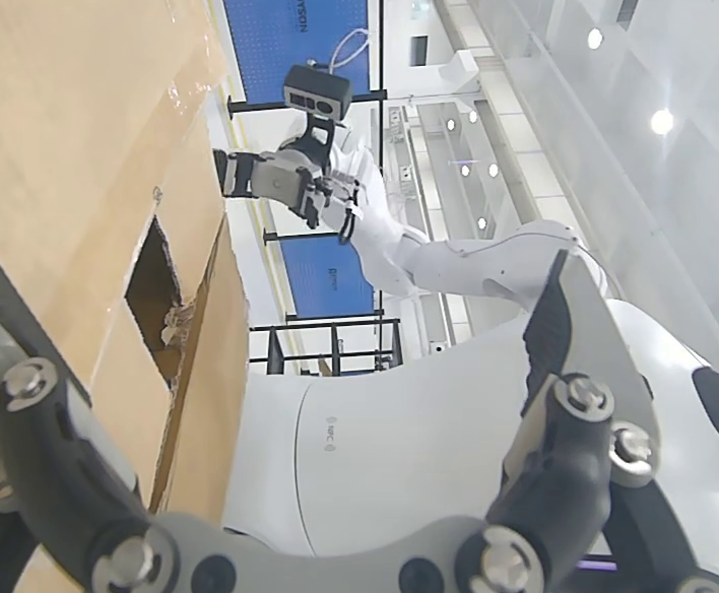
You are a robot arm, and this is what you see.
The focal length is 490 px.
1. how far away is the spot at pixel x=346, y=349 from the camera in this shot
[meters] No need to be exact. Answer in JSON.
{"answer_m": 3.5}
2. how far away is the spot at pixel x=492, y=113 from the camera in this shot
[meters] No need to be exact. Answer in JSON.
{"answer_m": 6.0}
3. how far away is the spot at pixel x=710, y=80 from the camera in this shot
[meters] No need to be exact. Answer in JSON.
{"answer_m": 4.0}
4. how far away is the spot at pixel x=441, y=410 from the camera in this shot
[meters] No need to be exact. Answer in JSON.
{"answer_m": 0.5}
